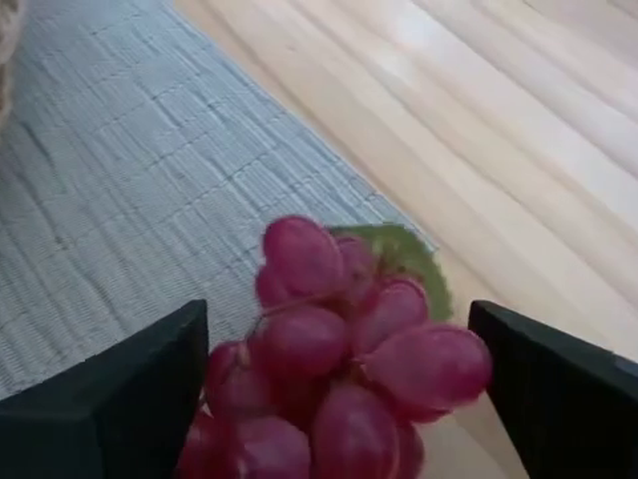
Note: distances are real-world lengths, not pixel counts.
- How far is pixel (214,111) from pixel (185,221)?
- 55 millimeters.
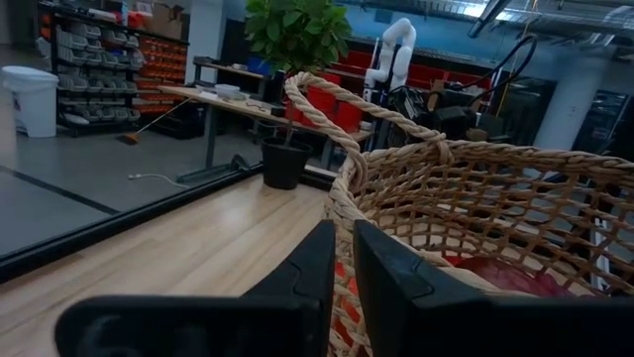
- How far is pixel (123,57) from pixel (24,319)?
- 4918 millimeters.
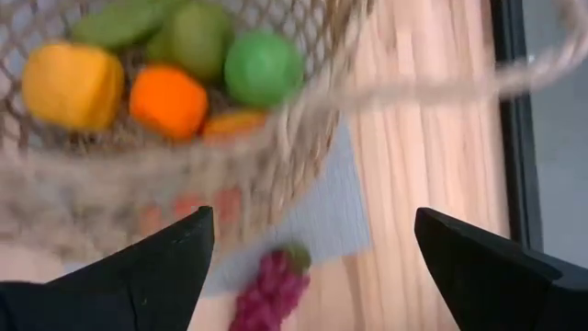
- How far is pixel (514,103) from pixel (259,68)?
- 395 millimeters.
